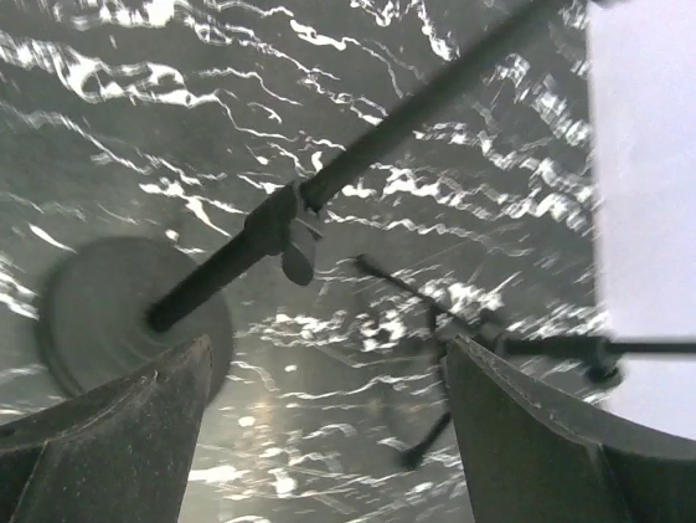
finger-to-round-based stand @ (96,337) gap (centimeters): 18.8
